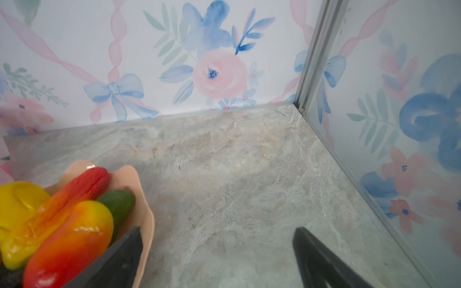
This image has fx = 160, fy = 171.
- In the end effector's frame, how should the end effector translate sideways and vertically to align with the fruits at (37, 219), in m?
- 0.196 m left, then 0.056 m down
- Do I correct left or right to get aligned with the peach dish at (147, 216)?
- left
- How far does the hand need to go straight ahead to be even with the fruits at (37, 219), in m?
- about 0.056 m
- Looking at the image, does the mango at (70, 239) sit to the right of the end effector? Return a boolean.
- false
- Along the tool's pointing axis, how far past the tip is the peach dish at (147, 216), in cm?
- about 7.8 cm
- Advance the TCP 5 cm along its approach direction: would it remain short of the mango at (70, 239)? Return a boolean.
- false
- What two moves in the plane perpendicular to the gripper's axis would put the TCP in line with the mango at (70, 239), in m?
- 0.132 m left, then 0.045 m down
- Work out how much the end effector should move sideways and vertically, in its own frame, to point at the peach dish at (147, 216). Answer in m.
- 0.092 m left, then 0.076 m down
